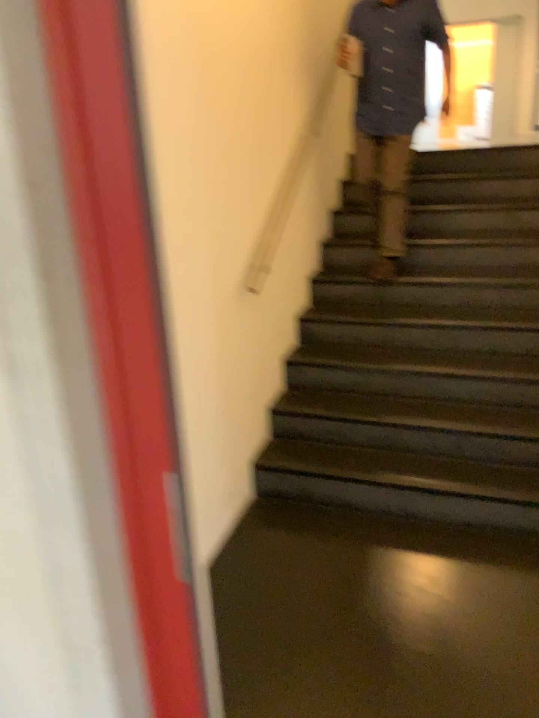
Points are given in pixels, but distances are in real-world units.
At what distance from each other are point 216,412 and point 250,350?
1.45 feet

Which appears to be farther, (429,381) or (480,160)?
(480,160)

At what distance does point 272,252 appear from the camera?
2.86 meters

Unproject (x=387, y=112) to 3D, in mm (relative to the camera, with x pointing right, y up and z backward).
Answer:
(642, 1289, -3201)

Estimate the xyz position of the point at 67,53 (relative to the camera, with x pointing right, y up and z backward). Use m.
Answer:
(-0.25, 0.37, -0.75)

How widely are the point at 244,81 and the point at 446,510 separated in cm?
198

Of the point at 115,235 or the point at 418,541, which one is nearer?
the point at 115,235

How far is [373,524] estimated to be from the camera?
2.60 m

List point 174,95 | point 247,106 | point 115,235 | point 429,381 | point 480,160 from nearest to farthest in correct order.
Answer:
point 115,235 < point 174,95 < point 247,106 < point 429,381 < point 480,160

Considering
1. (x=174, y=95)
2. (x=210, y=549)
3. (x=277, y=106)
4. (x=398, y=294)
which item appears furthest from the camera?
(x=398, y=294)

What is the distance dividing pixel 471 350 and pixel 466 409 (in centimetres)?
37

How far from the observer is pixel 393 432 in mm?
2848

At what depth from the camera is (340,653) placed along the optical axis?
194 centimetres

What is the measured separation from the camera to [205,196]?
84.0 inches

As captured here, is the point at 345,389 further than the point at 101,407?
Yes

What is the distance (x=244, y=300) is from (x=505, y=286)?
62.2 inches

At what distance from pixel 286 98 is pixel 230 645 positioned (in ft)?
7.92

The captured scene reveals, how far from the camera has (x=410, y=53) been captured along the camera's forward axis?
309 cm

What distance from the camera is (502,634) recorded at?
1.98m

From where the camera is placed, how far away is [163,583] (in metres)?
1.02

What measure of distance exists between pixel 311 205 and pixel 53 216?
9.31ft

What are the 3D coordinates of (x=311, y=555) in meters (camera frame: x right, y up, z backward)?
(0.18, -0.83, -2.42)

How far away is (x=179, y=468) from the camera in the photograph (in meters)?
0.99
